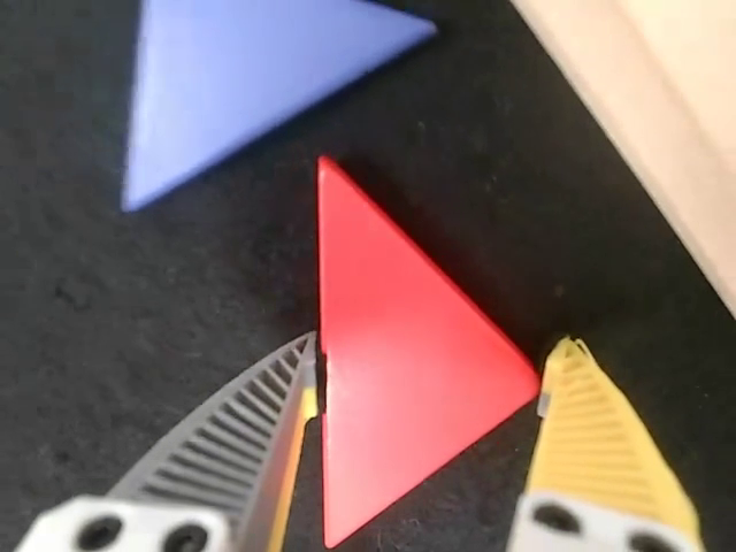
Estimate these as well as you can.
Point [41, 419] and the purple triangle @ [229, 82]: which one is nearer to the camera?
The purple triangle @ [229, 82].
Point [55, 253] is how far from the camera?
110 millimetres.
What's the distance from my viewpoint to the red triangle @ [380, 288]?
107 millimetres.
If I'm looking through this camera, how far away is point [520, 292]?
110 millimetres.
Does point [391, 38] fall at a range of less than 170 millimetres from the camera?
Yep.
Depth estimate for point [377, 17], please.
90 millimetres.
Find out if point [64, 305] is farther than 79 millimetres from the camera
Yep.
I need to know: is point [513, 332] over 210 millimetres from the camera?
Nope.
